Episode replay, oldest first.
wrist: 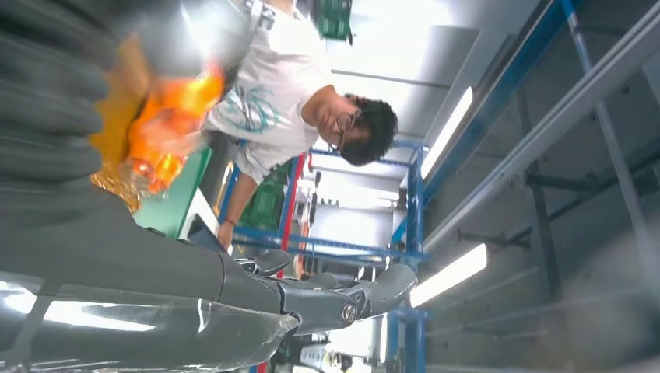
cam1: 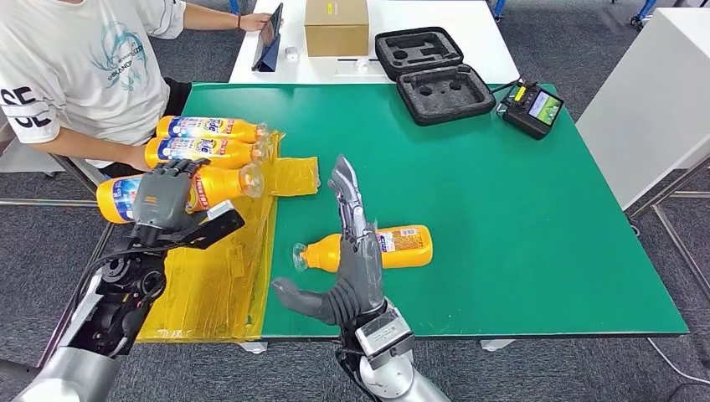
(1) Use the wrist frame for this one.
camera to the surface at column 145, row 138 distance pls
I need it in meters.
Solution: about 0.55 m
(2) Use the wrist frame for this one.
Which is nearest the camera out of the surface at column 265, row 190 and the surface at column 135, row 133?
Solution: the surface at column 135, row 133
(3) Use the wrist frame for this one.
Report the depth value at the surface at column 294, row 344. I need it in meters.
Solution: about 3.05 m
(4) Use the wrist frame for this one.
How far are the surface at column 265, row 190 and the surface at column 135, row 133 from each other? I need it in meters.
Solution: about 1.95 m
